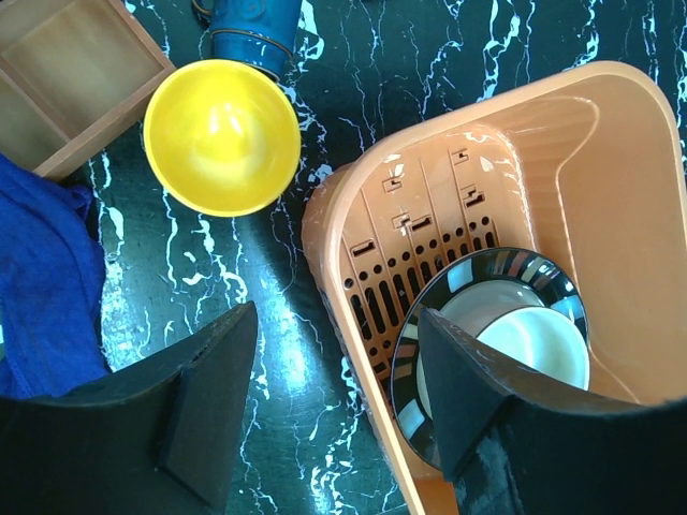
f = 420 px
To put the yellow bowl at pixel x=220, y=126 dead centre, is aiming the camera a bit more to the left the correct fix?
Yes.
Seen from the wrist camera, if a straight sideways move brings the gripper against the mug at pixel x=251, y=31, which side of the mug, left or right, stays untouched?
Left.
